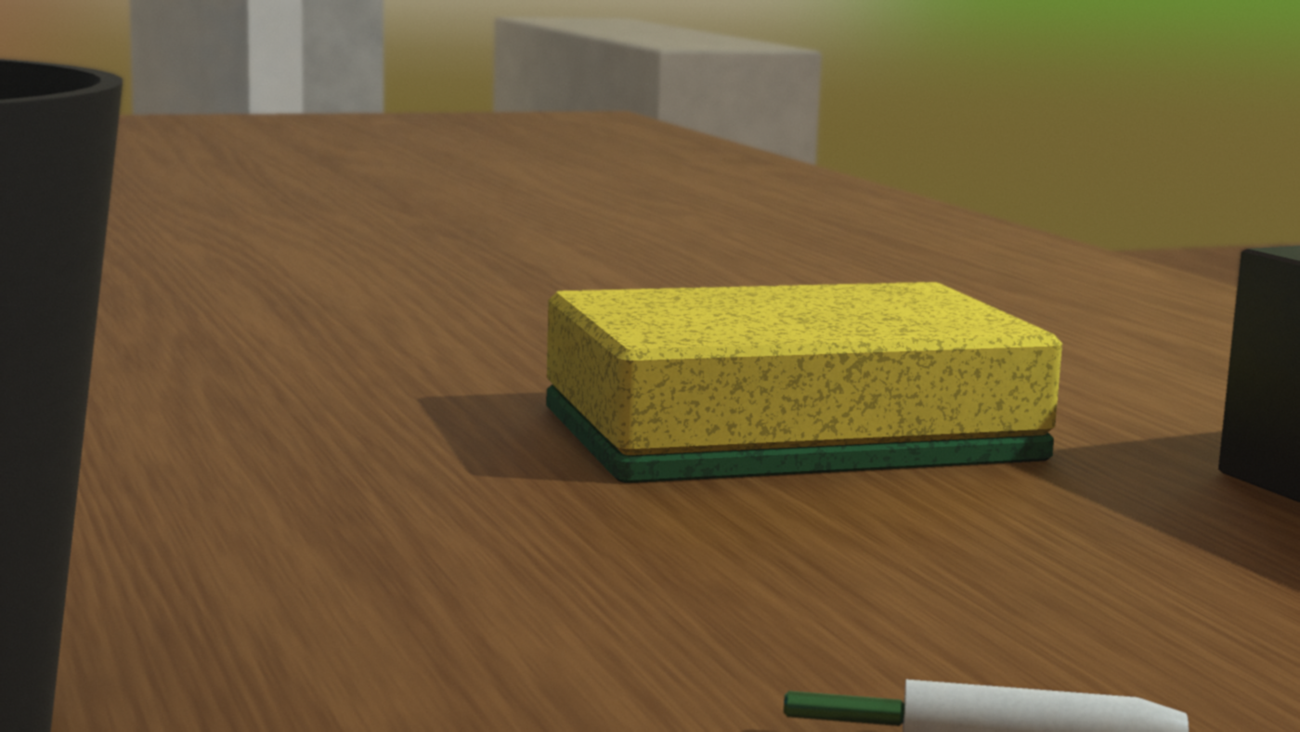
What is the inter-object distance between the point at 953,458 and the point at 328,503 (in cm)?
14.1

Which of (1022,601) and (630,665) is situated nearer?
(630,665)

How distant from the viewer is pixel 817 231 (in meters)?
0.76

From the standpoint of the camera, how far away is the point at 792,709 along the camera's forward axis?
0.29 m

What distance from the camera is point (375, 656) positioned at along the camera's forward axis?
318 millimetres

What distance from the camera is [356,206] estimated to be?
0.79 meters

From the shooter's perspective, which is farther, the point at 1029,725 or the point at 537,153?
the point at 537,153

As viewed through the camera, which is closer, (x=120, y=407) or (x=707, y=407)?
(x=707, y=407)

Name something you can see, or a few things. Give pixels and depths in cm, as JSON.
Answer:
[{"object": "sponge", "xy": [798, 380], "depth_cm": 42.4}]

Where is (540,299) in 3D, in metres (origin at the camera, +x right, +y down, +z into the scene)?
(-0.034, -0.021, 0.612)

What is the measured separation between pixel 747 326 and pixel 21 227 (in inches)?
8.68

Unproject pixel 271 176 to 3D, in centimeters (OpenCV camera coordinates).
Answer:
(-16.9, -8.5, 86.5)

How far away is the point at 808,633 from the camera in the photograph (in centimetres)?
33.5

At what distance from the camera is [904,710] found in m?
0.29

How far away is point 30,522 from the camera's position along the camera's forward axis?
0.855 feet

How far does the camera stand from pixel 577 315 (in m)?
0.45

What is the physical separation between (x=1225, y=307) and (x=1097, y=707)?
15.06 inches

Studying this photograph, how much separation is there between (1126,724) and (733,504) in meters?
0.14
